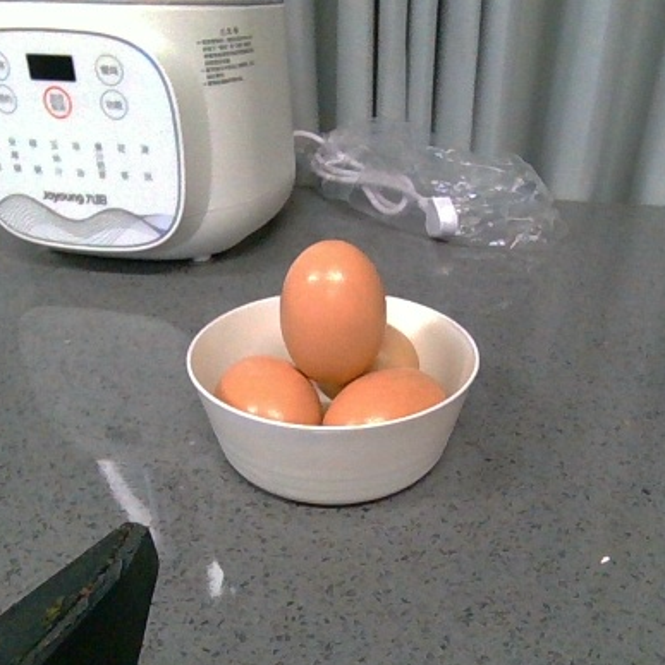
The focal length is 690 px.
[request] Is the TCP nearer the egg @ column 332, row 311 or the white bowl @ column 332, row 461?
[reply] the white bowl
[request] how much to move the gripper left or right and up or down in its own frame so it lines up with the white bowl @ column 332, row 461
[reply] left: 2.0 cm, down: 7.5 cm
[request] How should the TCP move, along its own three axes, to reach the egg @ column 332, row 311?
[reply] left: 2.1 cm, down: 3.6 cm, forward: 16.8 cm
